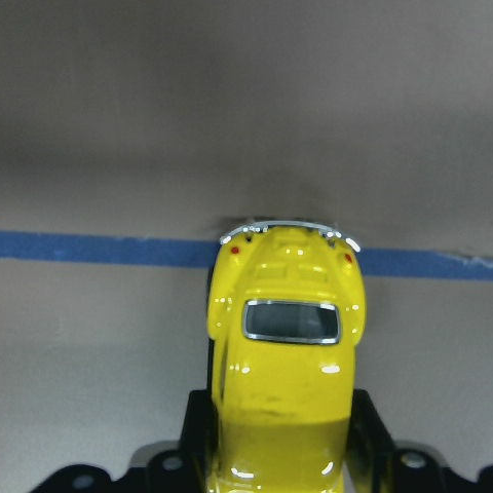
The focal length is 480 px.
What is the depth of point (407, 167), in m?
0.14
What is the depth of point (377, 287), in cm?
16.1
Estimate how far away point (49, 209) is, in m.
0.15
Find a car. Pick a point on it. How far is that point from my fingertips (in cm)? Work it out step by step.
Where the fingertips would meet: at (275, 418), depth ≈ 16.0 cm
Car: at (288, 300), depth ≈ 13.1 cm
Forward = object depth − fingertip depth = 13.1 − 16.0 = -2.9 cm
Right of the fingertips ≈ 0.1 cm
Down from the fingertips ≈ -4.3 cm
Distance = √(forward² + right² + down²) = √((-2.9)² + 0.1² + (-4.3)²) = 5.2 cm
